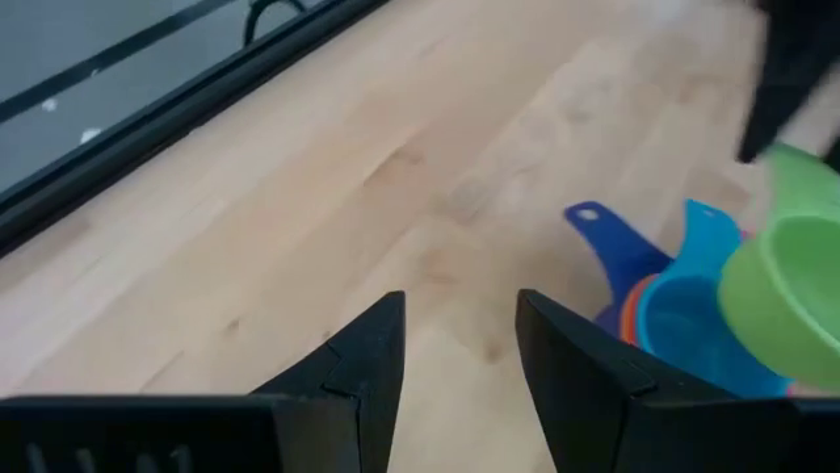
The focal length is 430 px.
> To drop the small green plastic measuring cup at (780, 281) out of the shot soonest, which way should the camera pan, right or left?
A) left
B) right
A) left
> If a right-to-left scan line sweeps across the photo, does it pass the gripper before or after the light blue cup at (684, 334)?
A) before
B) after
B) after
